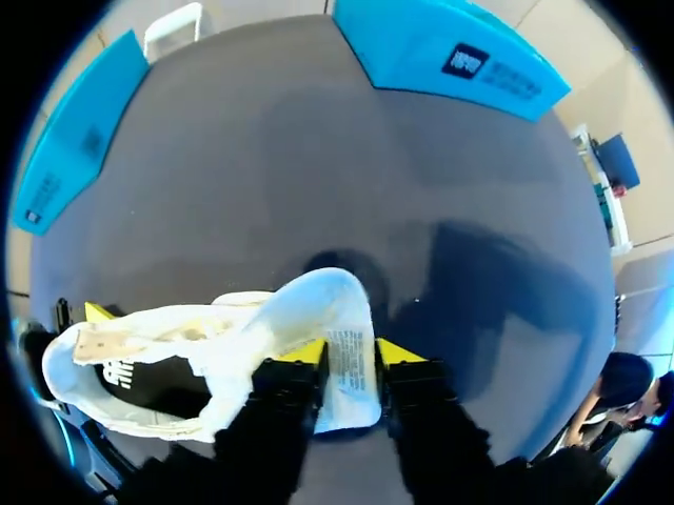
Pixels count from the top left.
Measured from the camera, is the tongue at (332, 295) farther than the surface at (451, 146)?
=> No
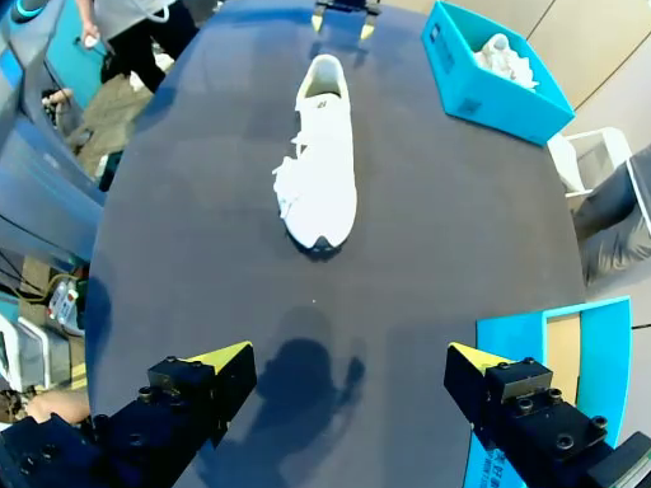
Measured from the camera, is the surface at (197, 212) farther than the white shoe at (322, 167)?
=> Yes
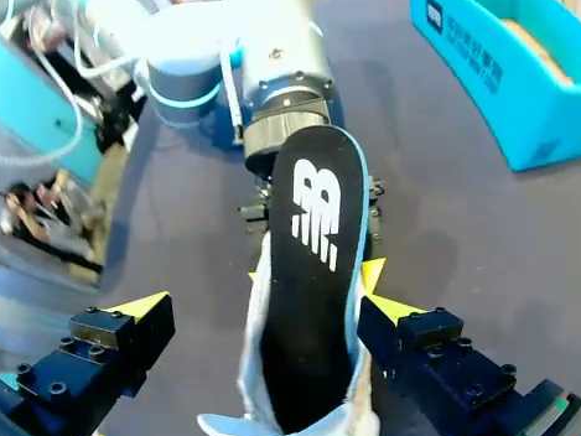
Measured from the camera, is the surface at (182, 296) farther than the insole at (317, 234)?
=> Yes
